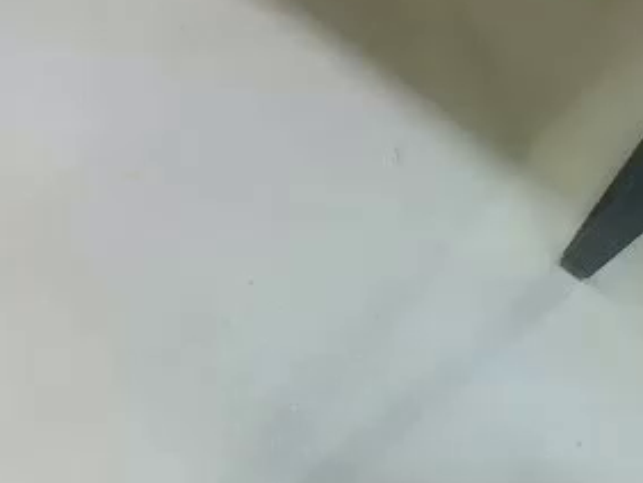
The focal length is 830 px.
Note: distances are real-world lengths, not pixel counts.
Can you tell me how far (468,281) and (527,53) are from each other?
86mm

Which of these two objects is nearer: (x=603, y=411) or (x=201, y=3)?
(x=603, y=411)

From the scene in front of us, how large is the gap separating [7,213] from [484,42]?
176 mm

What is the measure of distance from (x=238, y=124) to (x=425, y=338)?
3.75 inches

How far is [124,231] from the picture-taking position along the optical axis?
269mm

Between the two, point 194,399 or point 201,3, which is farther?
point 201,3

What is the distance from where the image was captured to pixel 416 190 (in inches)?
10.51

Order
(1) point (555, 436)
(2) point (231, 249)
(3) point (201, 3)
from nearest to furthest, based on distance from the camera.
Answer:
1. (1) point (555, 436)
2. (2) point (231, 249)
3. (3) point (201, 3)

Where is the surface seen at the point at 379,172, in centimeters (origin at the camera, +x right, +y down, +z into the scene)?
(1.9, -2.3, 26.9)

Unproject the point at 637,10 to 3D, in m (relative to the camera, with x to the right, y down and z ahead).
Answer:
(0.114, -0.089, 0.283)

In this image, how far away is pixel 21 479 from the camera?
250 millimetres

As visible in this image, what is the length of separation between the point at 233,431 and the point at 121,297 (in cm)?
5.7

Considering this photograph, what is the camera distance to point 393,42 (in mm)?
282

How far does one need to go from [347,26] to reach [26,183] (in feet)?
0.407

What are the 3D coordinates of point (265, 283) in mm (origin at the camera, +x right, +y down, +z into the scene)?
(-18, 13, 261)

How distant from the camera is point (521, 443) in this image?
0.801 ft

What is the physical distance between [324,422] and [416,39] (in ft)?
0.442

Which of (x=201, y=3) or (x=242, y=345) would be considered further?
(x=201, y=3)

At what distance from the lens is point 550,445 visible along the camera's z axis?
243 mm

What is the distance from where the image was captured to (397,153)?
0.888 feet

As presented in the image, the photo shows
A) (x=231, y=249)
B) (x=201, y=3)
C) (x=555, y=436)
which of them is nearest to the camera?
(x=555, y=436)

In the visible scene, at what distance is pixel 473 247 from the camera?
0.261 meters

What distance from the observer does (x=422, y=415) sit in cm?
24.8
